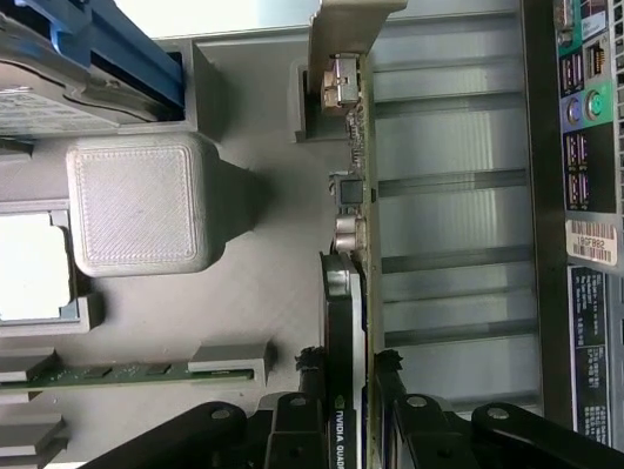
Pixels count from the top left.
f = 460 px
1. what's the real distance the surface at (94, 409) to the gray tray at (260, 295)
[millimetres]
106mm
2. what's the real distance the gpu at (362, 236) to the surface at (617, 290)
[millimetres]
149mm
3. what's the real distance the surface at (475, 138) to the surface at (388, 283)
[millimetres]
87mm
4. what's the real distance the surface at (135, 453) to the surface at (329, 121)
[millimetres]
174mm
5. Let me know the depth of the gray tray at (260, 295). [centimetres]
23.9cm
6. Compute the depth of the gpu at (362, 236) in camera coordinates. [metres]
0.153m
